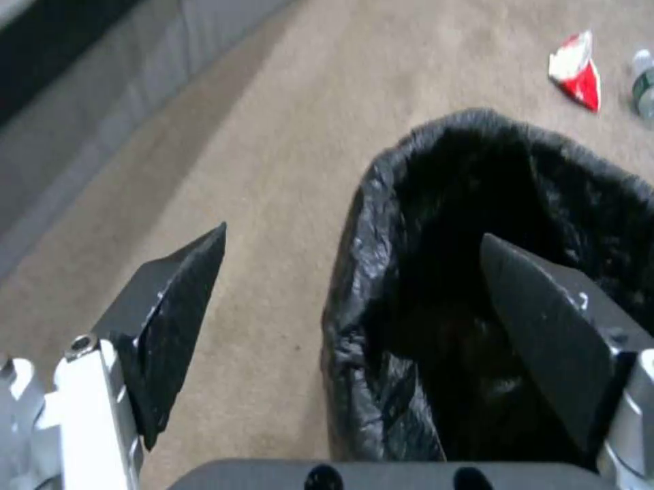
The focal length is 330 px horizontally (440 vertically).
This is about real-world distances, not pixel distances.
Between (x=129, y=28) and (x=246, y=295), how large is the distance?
0.334 m

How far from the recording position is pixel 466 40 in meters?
0.798

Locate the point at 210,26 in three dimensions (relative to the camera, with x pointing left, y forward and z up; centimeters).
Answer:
(22.0, 61.4, 30.4)

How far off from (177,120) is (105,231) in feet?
0.653

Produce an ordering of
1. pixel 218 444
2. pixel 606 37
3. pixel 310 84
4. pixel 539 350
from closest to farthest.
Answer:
pixel 539 350 → pixel 218 444 → pixel 310 84 → pixel 606 37

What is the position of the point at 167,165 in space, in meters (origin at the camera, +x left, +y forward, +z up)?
(0.263, 0.542, 0.097)

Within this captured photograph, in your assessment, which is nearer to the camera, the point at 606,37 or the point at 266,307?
the point at 266,307

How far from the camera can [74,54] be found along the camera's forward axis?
1.166ft

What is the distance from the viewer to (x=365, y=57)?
72.8cm

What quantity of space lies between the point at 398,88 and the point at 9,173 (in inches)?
25.10

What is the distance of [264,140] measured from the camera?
589mm

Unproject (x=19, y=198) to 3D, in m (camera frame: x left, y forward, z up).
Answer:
(0.393, 0.416, 0.043)

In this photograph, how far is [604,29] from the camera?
88.1 centimetres

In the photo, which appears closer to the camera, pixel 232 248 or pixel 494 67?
pixel 232 248

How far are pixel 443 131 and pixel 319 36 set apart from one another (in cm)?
60.3

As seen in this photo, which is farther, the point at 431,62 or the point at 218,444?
the point at 431,62

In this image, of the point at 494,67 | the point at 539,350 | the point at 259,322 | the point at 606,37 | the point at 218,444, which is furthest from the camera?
the point at 606,37

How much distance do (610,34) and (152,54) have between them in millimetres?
1105

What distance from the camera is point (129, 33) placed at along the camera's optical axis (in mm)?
473

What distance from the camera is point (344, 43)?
74.3cm

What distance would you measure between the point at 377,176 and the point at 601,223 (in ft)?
0.563

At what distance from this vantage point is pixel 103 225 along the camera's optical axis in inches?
18.72

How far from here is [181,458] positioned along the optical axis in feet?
1.206
